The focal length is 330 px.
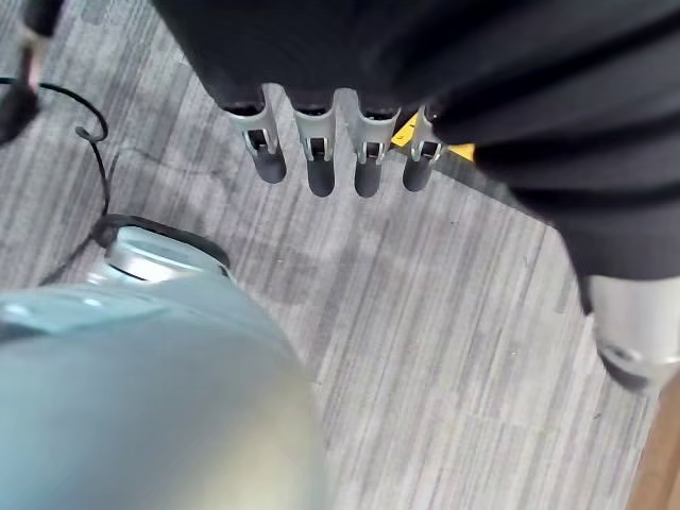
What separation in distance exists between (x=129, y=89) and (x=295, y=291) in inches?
14.95

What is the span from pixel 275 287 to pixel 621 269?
510mm

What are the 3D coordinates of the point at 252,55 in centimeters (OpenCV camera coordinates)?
(-1.9, -4.7, 7.0)

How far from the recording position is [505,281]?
0.687 m

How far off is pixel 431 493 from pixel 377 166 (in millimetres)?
727

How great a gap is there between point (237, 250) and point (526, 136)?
51.0 cm

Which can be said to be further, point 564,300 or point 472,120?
point 564,300

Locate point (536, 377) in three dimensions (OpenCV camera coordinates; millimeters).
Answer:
(430, 229, 741)

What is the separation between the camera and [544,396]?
0.754 metres

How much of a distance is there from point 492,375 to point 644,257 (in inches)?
28.42

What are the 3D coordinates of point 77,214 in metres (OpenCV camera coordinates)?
(-0.377, -0.087, 0.470)

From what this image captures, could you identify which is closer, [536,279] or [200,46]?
[200,46]

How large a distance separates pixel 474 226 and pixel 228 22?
650 millimetres

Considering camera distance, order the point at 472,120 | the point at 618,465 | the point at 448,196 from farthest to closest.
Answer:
1. the point at 618,465
2. the point at 448,196
3. the point at 472,120

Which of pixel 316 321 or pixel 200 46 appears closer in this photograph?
pixel 200 46

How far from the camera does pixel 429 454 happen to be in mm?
667

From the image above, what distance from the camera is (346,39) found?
6.1 centimetres

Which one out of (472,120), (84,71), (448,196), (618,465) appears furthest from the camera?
(618,465)

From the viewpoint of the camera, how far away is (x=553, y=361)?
29.62 inches

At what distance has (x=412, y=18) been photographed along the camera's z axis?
0.053 metres

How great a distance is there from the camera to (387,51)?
0.060m

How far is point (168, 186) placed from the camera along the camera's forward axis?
0.496 metres

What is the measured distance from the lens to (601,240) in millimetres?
65
